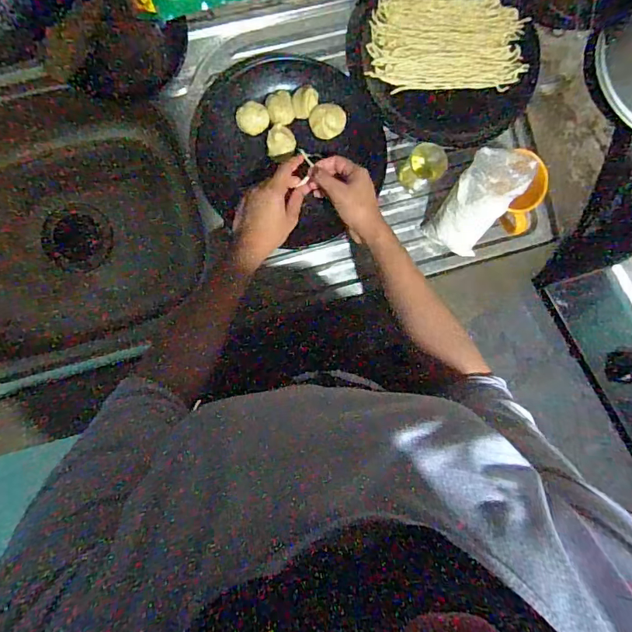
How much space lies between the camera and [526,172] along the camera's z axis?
21.45 inches

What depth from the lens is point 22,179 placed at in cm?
65.8

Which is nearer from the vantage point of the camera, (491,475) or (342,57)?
(491,475)

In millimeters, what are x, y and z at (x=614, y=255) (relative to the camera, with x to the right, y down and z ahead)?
(407, -83, 617)

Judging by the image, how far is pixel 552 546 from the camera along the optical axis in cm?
23.3

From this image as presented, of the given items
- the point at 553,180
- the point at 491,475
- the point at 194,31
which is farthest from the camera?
the point at 553,180

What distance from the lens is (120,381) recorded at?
2.117 ft

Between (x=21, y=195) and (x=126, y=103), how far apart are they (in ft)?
0.683

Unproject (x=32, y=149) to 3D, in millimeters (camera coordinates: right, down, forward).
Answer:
(-405, -238, 647)

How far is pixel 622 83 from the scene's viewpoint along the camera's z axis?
63.5 cm

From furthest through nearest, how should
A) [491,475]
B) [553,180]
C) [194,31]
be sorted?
1. [553,180]
2. [194,31]
3. [491,475]

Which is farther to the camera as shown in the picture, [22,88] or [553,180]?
[553,180]

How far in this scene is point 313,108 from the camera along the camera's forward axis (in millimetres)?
614

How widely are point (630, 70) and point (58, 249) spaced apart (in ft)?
2.835

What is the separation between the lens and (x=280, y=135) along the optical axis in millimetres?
602

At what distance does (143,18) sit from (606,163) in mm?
662

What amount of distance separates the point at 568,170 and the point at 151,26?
61.6 cm

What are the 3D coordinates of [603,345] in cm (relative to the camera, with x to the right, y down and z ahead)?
(41.9, 4.4, 65.8)

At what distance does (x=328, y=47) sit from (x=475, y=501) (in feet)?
2.056

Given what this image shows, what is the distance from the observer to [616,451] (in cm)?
68.9

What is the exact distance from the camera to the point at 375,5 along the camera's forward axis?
0.620 m

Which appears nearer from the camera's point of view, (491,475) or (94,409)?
(491,475)

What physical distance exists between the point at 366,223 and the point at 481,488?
1.192 ft
